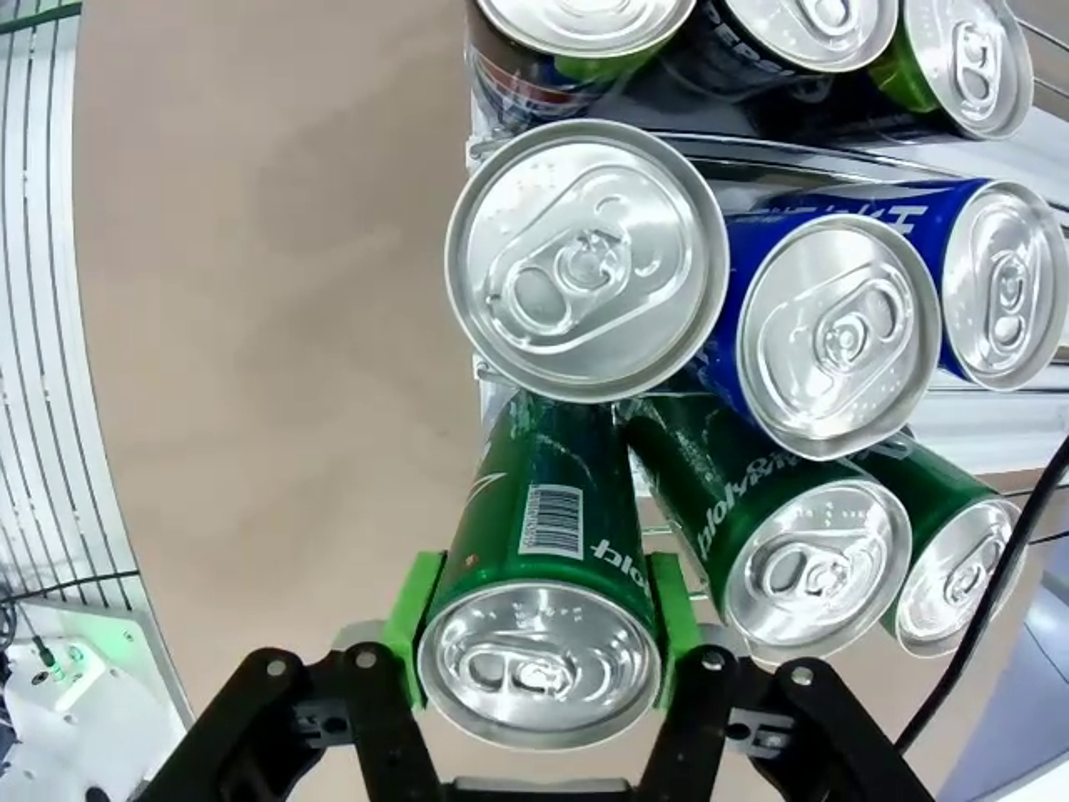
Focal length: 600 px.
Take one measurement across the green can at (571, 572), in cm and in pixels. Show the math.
Physical size ≈ 4.1 cm
Endpoints: (445, 566), (647, 576)
Size in pixels = √((647 - 445)² + (576 - 566)²) = 202 px
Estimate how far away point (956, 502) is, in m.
0.130
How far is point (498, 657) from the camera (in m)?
0.106
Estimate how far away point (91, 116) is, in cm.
20.8
